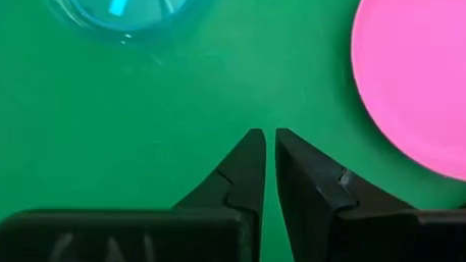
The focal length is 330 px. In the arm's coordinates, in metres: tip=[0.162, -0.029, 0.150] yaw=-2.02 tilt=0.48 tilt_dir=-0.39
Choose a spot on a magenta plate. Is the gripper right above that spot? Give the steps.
Magenta plate: at (464, 52)
Going straight down, the gripper lands at: (256, 132)
Gap right in the picture ≈ 0.173 m
Gap up in the picture ≈ 0.065 m
Picture right, in the arm's axes = (cos(yaw), sin(yaw)) = (cos(-2.02), sin(-2.02)) = (-0.434, -0.901)
Picture up, in the arm's axes = (-sin(yaw), cos(yaw)) = (0.901, -0.434)
Move = gap right × picture right + gap up × picture up = 0.173 × (-0.434, -0.901) + 0.065 × (0.901, -0.434) = (-0.017, -0.184) m
New position = tip + move = (0.162, -0.029) + (-0.017, -0.184) = (0.145, -0.213) m
Distance to move = √((-0.017)² + (-0.184)²) = 0.185 m
Lined up (within 0.02 m)? 0.185 ≥ 0.02, so no
